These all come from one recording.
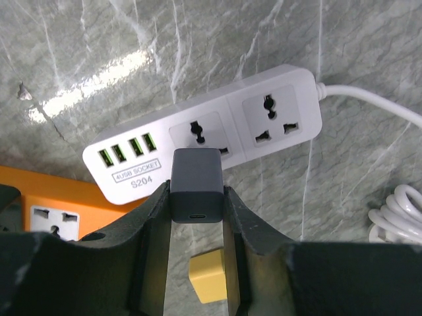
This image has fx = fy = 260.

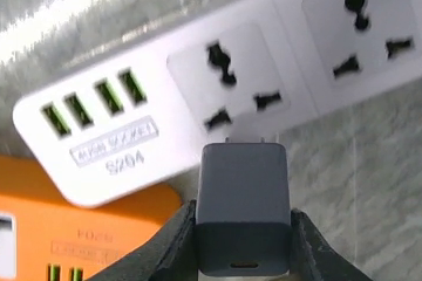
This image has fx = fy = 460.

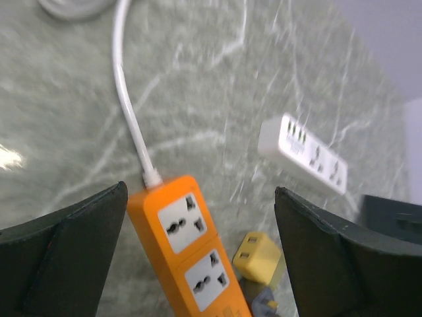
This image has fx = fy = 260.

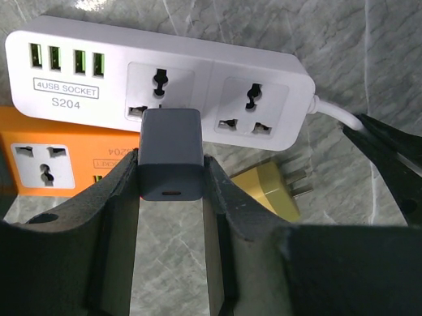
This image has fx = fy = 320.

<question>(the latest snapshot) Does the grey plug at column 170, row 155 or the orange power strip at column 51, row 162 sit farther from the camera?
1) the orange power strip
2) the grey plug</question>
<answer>1) the orange power strip</answer>
